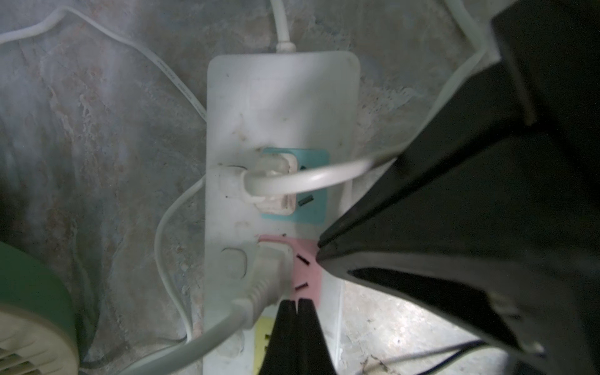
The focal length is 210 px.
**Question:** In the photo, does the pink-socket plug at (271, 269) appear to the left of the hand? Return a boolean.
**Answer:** True

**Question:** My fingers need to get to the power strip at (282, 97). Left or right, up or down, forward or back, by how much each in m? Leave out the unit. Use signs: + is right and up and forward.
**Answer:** -0.007, 0.079, 0.052

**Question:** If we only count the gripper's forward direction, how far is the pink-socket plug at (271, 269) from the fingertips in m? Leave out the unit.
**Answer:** 0.008

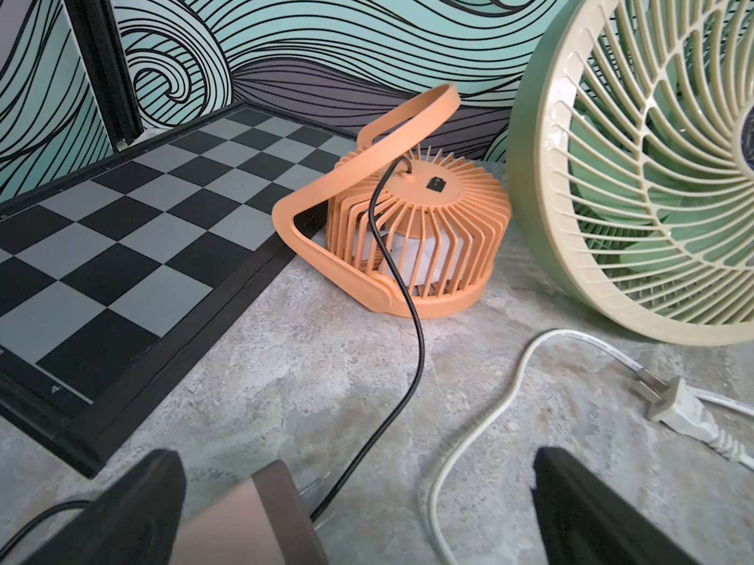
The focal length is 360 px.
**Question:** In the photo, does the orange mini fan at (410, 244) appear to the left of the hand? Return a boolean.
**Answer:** False

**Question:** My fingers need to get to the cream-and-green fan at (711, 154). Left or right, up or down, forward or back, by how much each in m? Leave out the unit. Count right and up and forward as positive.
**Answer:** 0.186, 0.047, 0.131

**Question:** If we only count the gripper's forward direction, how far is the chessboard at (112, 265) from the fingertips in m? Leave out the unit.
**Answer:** 0.114

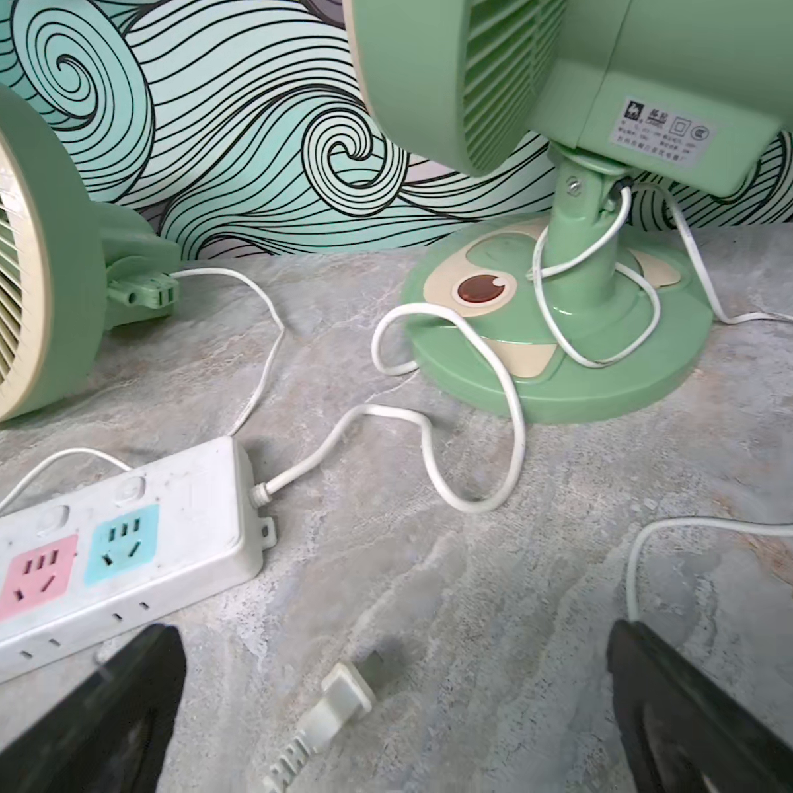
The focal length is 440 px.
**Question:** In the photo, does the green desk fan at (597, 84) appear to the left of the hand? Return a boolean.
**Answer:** False

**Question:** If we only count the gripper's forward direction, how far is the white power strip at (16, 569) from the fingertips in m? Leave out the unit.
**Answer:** 0.107

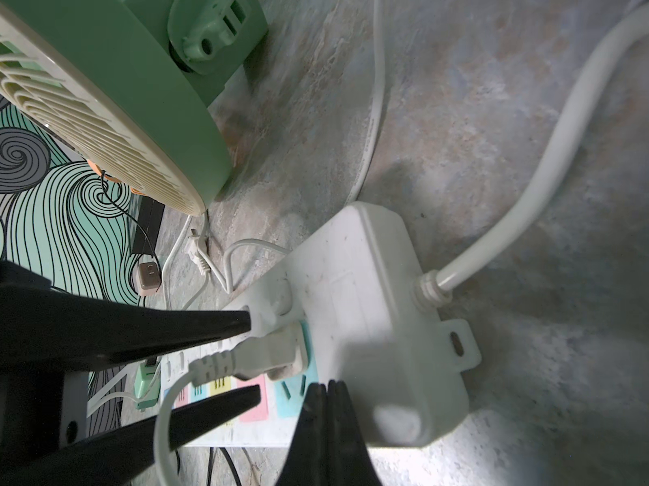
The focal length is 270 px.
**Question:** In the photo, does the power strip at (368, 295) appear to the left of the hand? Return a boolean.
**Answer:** False

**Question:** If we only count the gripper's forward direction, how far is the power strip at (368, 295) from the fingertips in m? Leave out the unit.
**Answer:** 0.012

